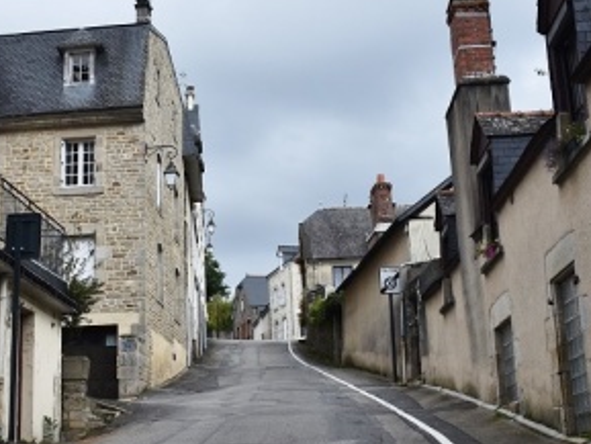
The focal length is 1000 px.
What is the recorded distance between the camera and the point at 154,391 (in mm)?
24422

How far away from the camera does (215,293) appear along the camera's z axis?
215 ft

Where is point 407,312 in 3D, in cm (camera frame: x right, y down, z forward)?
(271, 218, 2458)

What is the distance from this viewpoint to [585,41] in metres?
9.92

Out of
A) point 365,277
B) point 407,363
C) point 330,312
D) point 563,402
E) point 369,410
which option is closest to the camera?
point 563,402

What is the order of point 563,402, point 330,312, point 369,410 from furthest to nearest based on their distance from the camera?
1. point 330,312
2. point 369,410
3. point 563,402

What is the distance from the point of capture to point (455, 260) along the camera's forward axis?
1821cm

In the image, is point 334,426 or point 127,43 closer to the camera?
point 334,426

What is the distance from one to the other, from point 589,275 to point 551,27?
278 cm

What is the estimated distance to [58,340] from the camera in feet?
52.1

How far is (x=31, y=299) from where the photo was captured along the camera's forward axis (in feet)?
46.3

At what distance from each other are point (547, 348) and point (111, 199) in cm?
1482

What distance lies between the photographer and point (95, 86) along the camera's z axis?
25516 millimetres

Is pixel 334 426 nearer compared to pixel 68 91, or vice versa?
pixel 334 426

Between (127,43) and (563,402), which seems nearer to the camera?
(563,402)

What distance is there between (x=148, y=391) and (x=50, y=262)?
308 inches

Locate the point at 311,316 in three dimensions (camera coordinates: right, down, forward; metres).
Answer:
(0.66, 3.89, 41.71)

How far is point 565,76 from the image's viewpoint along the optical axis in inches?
436

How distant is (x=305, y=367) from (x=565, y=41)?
23918 millimetres

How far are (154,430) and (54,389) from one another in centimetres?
201

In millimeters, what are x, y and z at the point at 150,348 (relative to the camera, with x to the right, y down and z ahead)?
(-3611, 3151, 24757)

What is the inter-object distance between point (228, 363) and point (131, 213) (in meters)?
12.9

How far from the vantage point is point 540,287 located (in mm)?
12331
